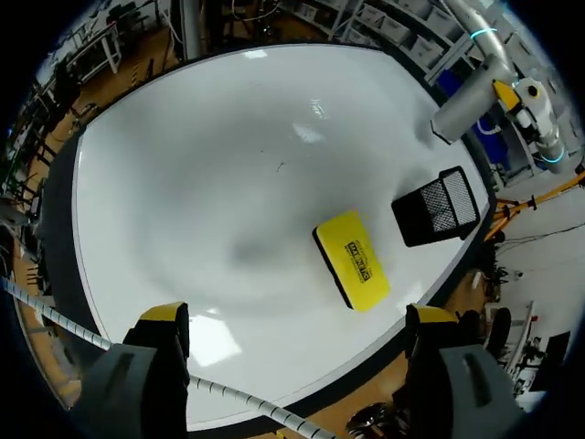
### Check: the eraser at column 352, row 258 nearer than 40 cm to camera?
Yes

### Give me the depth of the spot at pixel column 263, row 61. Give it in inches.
The spot at pixel column 263, row 61 sits about 10.8 in away.

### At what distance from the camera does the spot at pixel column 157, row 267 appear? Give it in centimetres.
17.5 cm or so.

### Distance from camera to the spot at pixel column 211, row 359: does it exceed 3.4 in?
Yes

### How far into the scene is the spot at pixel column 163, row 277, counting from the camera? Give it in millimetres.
I'd say 174 mm.

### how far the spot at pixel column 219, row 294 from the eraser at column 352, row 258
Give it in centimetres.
The distance is about 14.6 cm.

